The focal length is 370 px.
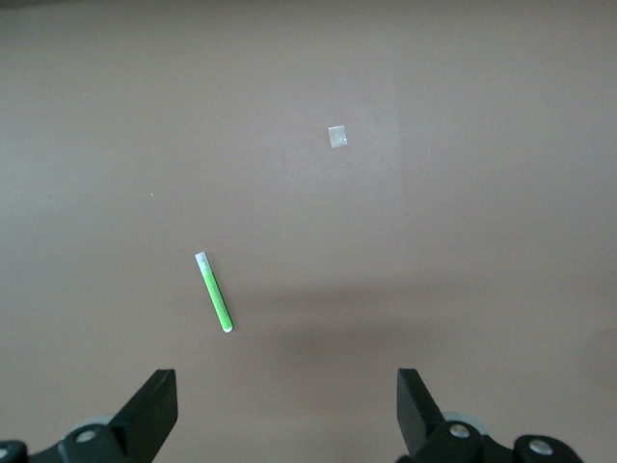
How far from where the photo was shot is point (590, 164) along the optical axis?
520 millimetres

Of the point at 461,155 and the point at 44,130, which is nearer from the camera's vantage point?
the point at 461,155

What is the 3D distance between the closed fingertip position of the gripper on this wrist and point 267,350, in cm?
44.3

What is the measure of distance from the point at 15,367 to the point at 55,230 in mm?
250

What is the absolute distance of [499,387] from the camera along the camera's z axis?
56.1cm

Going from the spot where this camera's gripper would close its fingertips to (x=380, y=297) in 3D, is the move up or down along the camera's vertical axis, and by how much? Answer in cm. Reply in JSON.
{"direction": "down", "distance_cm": 3.1}

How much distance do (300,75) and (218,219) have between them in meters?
0.246

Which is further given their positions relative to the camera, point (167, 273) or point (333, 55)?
point (167, 273)

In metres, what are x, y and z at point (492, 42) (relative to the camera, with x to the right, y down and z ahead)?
(0.252, -0.269, 0.517)

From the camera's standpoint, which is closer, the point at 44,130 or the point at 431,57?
the point at 431,57

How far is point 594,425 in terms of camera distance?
55.4 centimetres

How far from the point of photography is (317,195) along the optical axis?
0.558 m

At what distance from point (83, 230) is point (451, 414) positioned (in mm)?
646

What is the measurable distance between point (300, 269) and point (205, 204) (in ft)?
0.579

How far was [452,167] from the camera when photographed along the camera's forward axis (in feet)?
1.762

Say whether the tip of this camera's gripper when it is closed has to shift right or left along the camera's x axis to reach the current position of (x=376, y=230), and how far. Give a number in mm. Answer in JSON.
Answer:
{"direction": "right", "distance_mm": 107}

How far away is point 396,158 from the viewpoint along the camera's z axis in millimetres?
543

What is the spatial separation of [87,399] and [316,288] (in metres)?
0.434

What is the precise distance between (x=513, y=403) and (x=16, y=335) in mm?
808

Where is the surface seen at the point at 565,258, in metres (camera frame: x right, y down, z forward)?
(0.367, 0.034, 0.535)

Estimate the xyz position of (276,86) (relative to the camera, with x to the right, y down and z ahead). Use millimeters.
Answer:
(-52, -220, 548)

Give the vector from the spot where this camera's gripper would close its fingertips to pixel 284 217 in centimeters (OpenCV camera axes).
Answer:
(-3.0, -9.0, 40.1)

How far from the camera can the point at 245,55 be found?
1.796 ft

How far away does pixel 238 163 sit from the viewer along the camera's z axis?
564mm

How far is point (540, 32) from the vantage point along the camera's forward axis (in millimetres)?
510
